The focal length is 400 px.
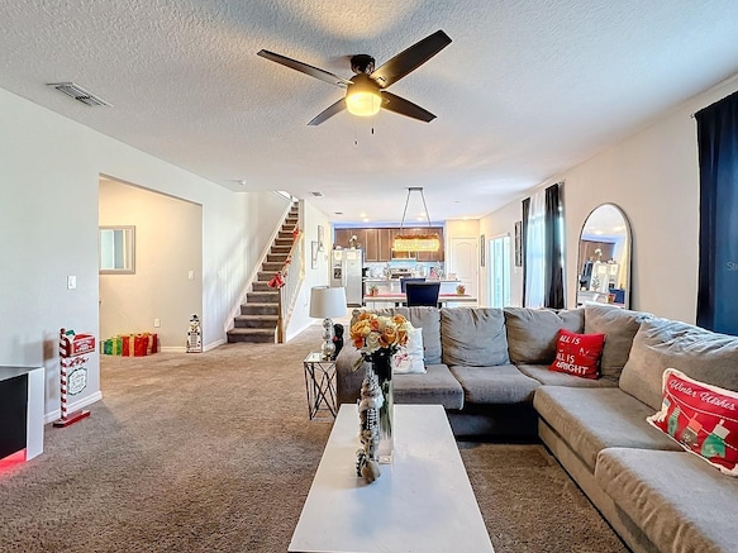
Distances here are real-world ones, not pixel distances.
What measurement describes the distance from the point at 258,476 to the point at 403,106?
96.9 inches

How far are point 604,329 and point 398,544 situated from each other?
2666 mm

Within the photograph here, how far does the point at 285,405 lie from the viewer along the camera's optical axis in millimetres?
3790

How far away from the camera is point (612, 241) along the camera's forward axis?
4151 mm

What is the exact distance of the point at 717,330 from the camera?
8.97 ft

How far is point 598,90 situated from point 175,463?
3.92 m

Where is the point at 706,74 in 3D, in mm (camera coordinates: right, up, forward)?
(2241, 1344, 2618)

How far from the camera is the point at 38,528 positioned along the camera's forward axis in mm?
2068

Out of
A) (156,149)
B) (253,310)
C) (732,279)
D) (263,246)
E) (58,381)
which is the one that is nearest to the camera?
(732,279)

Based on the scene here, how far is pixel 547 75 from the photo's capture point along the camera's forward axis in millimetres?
2624

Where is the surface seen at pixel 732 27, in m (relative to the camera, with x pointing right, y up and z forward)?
(1.93, 1.32, 2.09)

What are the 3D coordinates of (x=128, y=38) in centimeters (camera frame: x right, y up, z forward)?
(-133, 132, 219)

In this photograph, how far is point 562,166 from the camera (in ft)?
16.4

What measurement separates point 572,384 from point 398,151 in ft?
9.26

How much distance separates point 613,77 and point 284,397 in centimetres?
380

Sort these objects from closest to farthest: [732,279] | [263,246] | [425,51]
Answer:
[425,51], [732,279], [263,246]

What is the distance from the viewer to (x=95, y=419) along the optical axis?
11.5ft

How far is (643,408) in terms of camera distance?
2452mm

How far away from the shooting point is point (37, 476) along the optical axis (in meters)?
2.57

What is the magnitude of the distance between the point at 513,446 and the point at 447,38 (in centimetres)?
268

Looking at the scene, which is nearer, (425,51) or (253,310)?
(425,51)

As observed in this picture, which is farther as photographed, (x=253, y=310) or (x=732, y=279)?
(x=253, y=310)

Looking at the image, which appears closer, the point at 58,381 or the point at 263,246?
the point at 58,381
